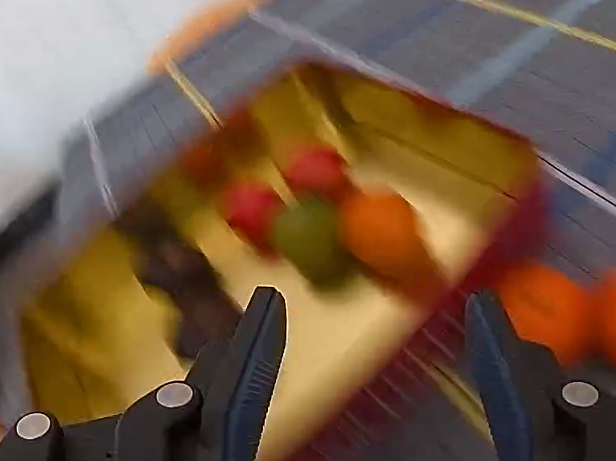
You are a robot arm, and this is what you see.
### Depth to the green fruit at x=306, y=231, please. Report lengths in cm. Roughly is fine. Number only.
22

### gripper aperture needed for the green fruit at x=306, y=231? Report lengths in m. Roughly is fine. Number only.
0.03

